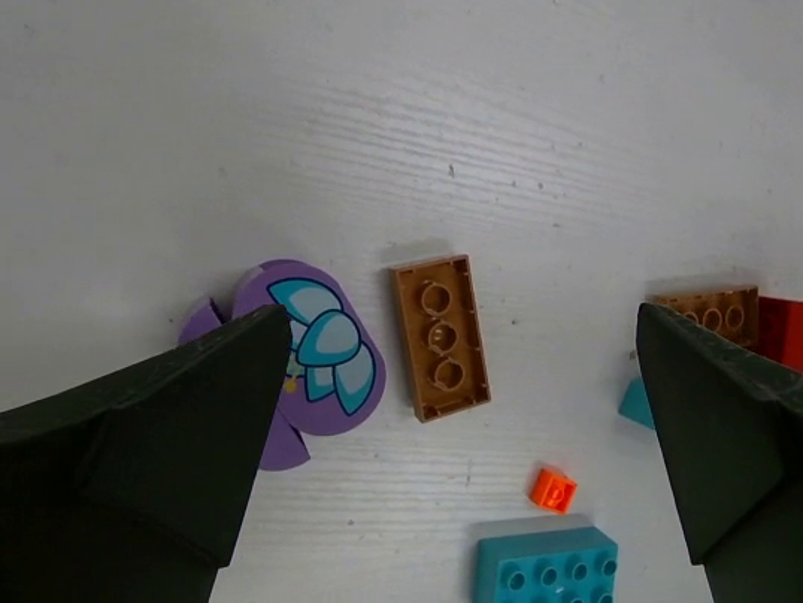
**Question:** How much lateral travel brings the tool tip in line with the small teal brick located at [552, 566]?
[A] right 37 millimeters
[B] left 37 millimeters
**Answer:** A

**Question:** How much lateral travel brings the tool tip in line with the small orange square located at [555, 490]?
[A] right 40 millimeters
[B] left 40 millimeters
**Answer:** A

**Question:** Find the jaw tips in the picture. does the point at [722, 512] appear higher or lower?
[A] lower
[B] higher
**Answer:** A

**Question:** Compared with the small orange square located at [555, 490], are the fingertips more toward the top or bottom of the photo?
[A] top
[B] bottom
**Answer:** A

